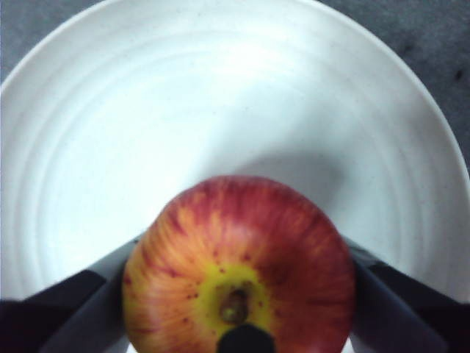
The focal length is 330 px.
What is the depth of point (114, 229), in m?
0.15
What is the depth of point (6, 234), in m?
0.14
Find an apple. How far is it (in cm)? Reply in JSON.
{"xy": [239, 251], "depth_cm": 8.5}
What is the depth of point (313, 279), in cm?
8.6
